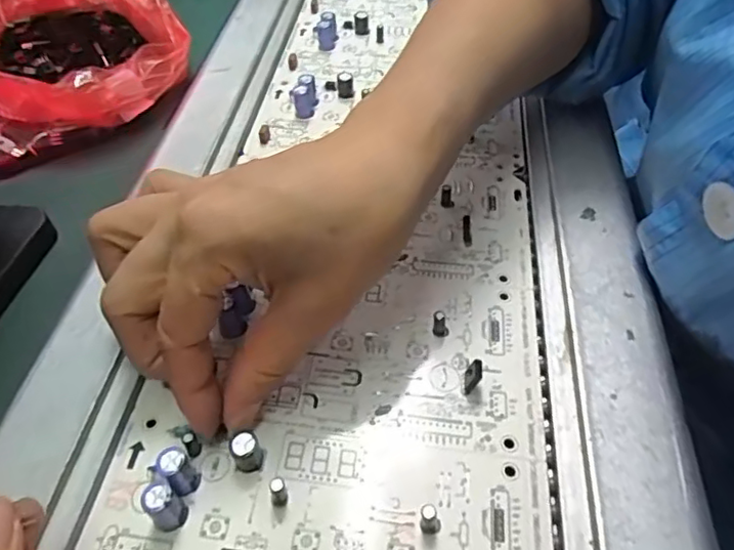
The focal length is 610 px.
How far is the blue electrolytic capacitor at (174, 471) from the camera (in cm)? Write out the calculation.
Edge pixels: (160, 451), (196, 489)
True span ≈ 1.8 cm
Span in the image = √((196 - 160)² + (489 - 451)²) = 52 px
Depth = focal length × true span / span in the image = 610 × 1.8 / 52 = 21.1 cm
